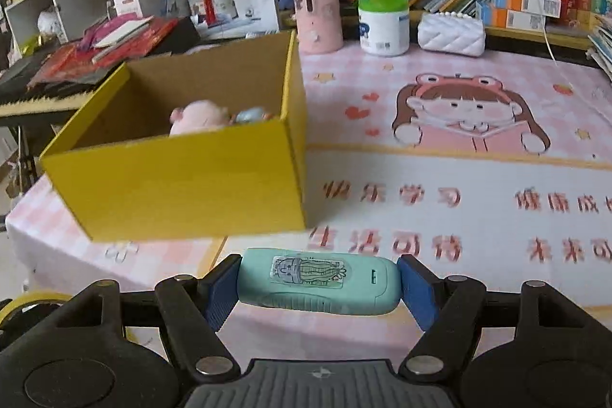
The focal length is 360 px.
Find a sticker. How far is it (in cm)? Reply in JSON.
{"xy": [320, 280], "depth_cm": 11.9}
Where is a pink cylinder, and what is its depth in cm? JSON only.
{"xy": [317, 9], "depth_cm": 59.4}
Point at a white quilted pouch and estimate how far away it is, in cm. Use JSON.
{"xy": [450, 34], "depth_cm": 57.2}
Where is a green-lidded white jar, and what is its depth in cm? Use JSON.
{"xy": [383, 26], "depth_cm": 57.2}
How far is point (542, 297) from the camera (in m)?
0.076
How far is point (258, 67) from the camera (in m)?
0.436
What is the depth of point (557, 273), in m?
0.253
